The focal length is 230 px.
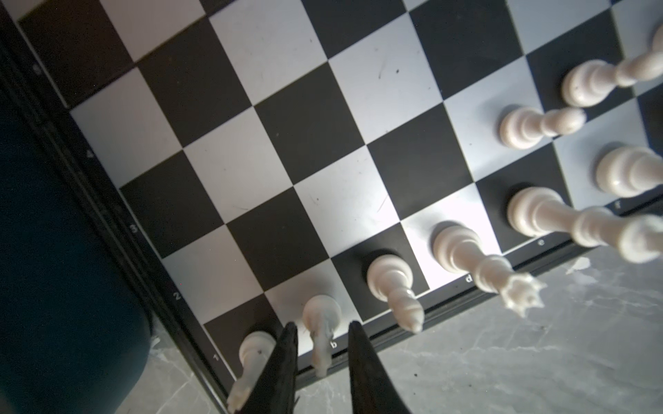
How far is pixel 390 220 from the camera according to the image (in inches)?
4.12

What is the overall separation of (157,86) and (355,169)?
90 mm

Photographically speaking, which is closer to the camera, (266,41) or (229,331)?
(266,41)

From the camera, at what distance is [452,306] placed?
0.110 meters

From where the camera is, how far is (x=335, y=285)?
110 mm

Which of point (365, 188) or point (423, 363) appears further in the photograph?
point (423, 363)

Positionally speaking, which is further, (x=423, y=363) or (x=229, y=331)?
(x=423, y=363)

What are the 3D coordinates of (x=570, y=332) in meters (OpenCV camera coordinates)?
(0.144, 0.070, 0.135)

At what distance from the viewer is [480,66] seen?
9.5 centimetres

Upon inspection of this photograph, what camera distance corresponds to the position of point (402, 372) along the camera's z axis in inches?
5.52

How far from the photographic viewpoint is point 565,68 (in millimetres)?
94

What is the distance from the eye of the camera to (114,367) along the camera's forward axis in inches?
4.02

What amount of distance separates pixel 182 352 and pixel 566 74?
0.208 m

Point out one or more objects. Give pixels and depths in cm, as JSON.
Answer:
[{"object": "white knight", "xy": [321, 309], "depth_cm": 10.4}, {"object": "bishop", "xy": [391, 279], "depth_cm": 9.5}, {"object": "white rook", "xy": [256, 349], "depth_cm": 10.7}]

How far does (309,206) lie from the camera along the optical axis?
0.104 meters

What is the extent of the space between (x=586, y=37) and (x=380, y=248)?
0.114 metres

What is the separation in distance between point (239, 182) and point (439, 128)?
0.089 meters

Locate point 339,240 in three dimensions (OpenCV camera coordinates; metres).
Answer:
(0.007, 0.016, 0.106)
